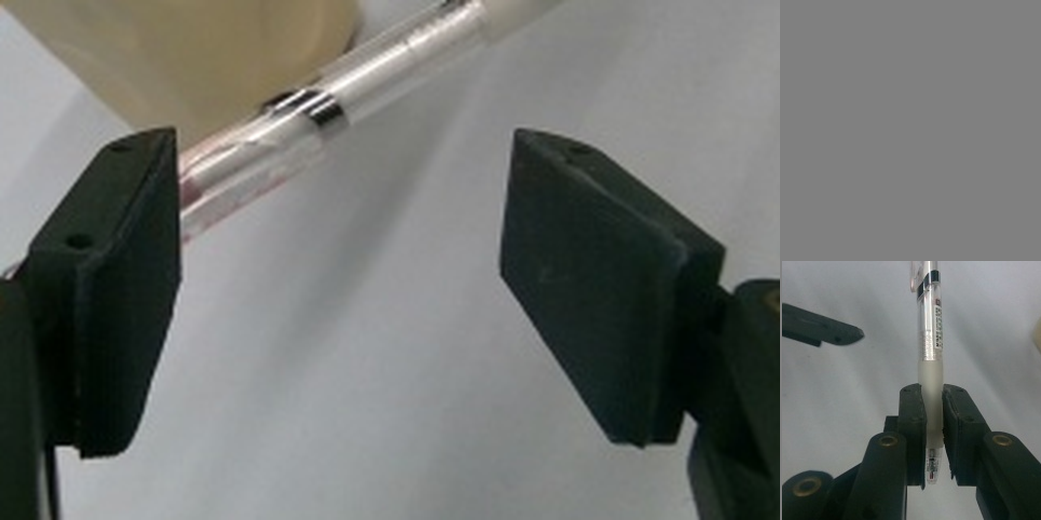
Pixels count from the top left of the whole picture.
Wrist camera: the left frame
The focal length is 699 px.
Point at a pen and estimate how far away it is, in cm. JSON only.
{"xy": [341, 88], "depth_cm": 12.1}
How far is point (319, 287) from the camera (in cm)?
21.8
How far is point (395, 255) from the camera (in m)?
0.212
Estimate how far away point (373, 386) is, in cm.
19.4
